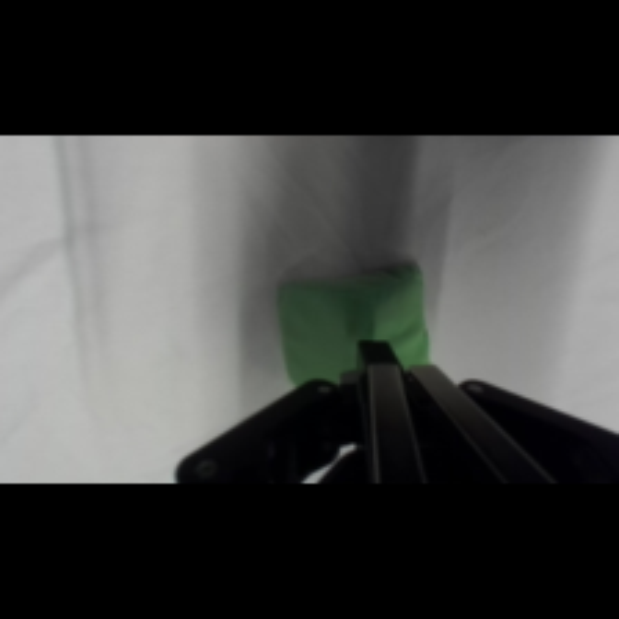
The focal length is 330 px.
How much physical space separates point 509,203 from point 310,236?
13.5 centimetres

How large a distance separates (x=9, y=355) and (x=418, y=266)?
0.285 metres

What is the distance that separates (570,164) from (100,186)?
303mm

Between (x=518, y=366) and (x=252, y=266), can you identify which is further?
(x=518, y=366)

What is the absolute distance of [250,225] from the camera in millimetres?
218

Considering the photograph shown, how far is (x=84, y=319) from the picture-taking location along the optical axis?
22.4 cm

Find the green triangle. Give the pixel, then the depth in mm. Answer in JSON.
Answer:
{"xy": [346, 321], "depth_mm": 191}

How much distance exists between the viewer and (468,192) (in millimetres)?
221

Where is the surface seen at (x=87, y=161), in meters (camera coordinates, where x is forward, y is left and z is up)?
(0.204, 0.137, 0.093)

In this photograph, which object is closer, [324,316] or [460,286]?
[324,316]

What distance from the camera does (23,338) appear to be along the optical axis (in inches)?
8.84

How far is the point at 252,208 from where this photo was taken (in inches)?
8.49

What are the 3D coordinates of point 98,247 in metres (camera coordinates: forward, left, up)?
(0.215, 0.137, 0.043)

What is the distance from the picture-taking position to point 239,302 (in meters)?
0.228

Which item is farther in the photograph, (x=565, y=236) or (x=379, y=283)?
(x=565, y=236)

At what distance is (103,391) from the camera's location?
236 millimetres

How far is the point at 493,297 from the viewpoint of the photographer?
0.778 ft

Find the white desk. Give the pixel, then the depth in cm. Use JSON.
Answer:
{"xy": [139, 277], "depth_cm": 22.1}

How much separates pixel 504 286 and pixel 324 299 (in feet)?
0.445
